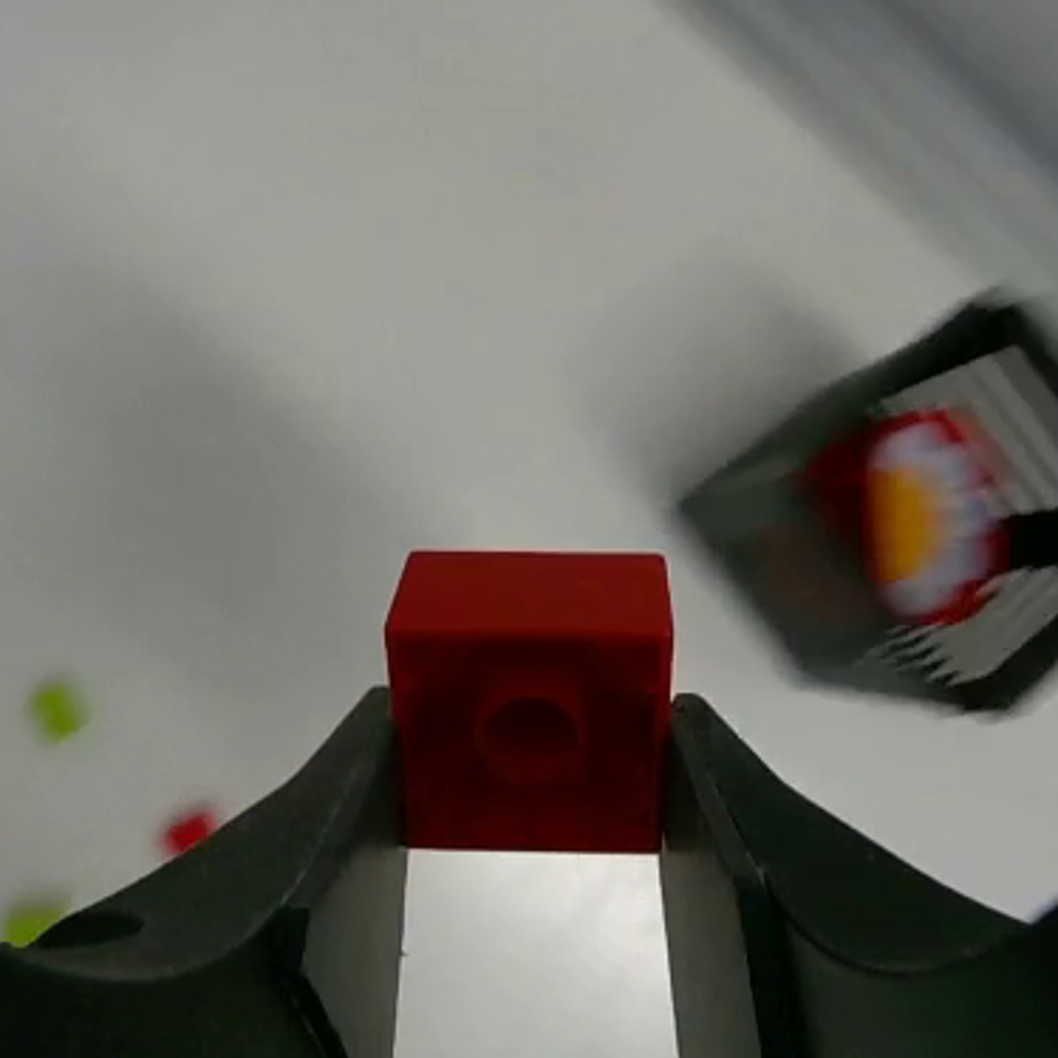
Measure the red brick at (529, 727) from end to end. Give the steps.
True size ≈ 3.7 cm
Edges: (529, 553), (529, 850)
Apparent size = 850 − 553 = 297 px
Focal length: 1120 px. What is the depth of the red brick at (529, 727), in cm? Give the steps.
Depth = focal length × true size ÷ apparent size = 1120 × 3.7 ÷ 297 = 14.0 cm
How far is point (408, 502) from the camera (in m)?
0.353
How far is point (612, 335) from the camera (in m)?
0.369
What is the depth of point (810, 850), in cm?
8.9
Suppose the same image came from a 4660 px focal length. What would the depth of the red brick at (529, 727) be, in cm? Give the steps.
Depth = focal length × true size ÷ apparent size = 4660 × 3.7 ÷ 297 = 58.1 cm
